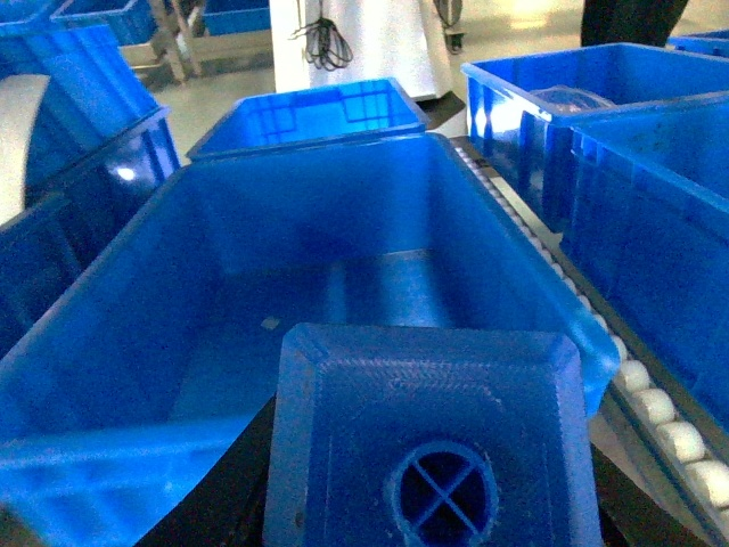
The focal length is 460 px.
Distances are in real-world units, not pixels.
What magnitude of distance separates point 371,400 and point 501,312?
0.985 feet

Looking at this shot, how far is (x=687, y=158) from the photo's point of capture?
0.572 meters

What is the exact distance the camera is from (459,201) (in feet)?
1.471

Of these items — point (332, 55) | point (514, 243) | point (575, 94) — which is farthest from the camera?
point (332, 55)

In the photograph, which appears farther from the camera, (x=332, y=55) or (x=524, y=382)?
(x=332, y=55)

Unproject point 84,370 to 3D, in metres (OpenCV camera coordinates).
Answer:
(-0.192, 0.058, 0.303)

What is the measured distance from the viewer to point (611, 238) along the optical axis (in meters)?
0.486

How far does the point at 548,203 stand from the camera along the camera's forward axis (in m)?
0.632

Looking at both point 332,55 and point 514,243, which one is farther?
point 332,55

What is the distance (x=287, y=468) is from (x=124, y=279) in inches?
14.50

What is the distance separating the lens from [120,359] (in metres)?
0.350

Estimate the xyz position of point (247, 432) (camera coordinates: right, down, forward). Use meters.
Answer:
(-0.020, 0.024, 0.074)

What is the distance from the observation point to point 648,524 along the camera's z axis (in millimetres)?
62

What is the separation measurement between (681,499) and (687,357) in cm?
11.5

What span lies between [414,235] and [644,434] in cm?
35.5

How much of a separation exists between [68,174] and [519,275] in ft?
1.907

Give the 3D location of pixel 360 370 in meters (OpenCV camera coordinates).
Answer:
(-0.002, 0.012, 0.063)

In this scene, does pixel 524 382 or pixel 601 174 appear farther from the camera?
pixel 601 174

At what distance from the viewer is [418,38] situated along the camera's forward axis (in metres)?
1.346

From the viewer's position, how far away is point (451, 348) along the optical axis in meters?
0.064

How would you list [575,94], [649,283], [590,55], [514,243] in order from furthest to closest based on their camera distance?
[590,55]
[575,94]
[649,283]
[514,243]

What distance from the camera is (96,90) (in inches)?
28.93
